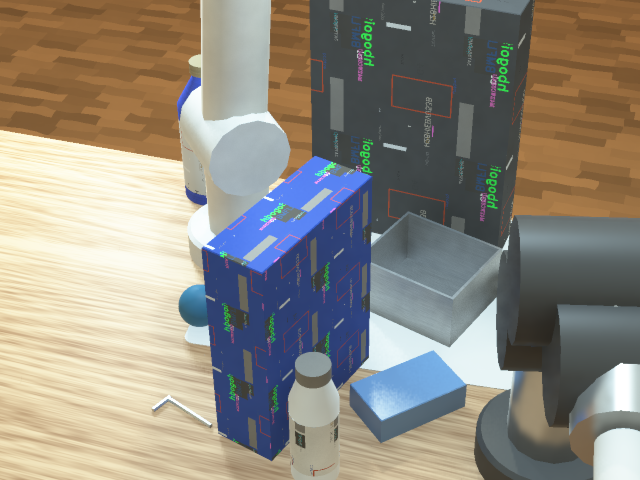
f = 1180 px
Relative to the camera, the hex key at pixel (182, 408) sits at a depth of 1096 mm.
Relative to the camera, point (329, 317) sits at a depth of 1045 mm.
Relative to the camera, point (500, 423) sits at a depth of 1033 mm.
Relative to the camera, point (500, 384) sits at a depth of 1120 mm.
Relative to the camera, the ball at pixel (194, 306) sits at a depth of 1163 mm.
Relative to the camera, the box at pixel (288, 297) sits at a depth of 967 mm.
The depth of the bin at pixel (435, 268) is 1255 mm.
